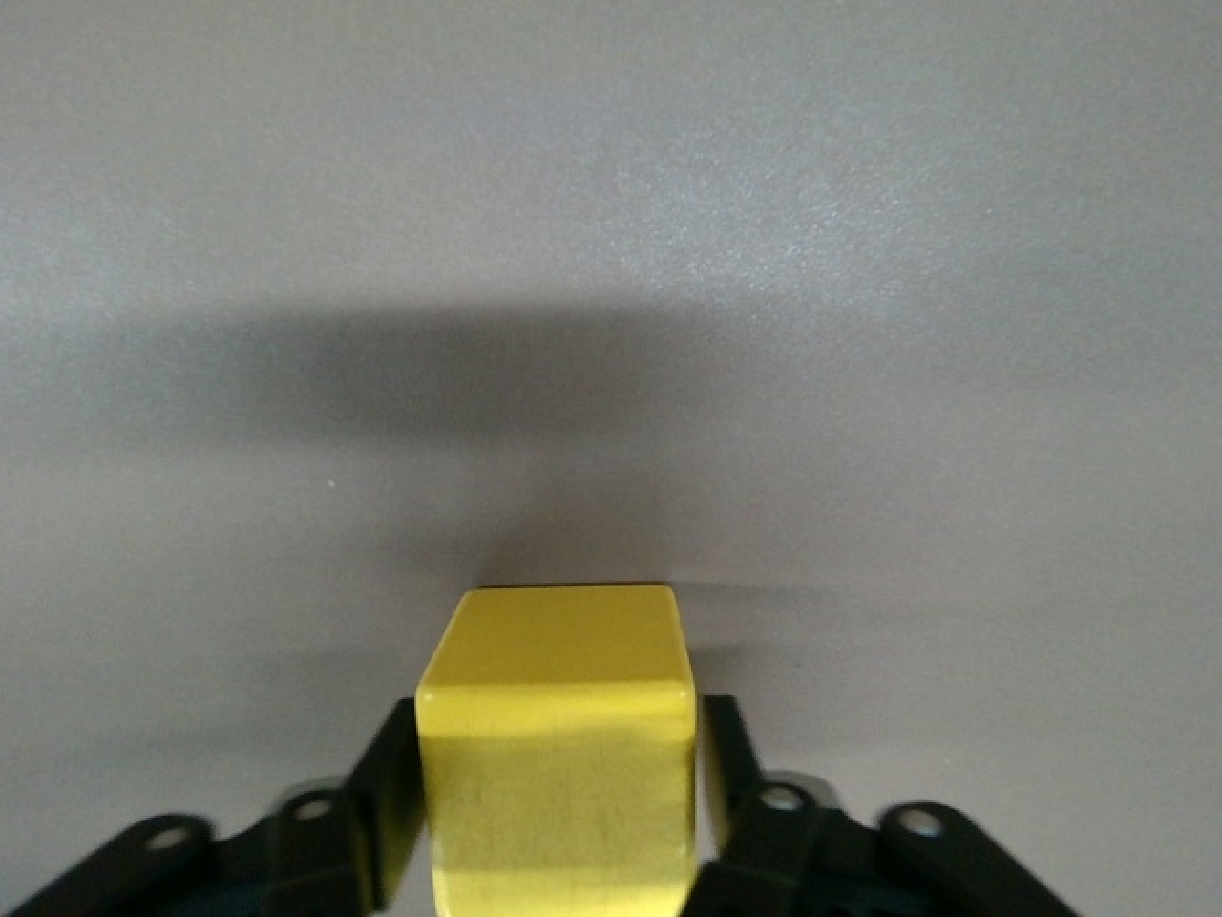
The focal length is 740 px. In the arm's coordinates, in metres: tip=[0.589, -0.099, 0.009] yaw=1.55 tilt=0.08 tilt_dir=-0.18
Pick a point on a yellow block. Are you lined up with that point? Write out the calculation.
Yellow block: at (558, 692)
Spot straight below the gripper: (567, 730)
Error right in the picture ~ 0.001 m
Error up in the picture ~ 0.026 m
Picture right, in the arm's axes = (cos(yaw), sin(yaw)) = (cos(1.55), sin(1.55)) = (0.021, 1.000)
Picture up, in the arm's axes = (-sin(yaw), cos(yaw)) = (-1.000, 0.021)
Move = error right * picture right + error up * picture up = 0.001 * (0.021, 1.000) + 0.026 * (-1.000, 0.021) = (-0.026, 0.002) m
New position = tip + move = (0.589, -0.099) + (-0.026, 0.002) = (0.563, -0.097) m
Length of the move = sqrt((-0.026)**2 + 0.002**2) = 0.026 m
Lined up (within 0.02 m)? 0.026 >= 0.02, so no
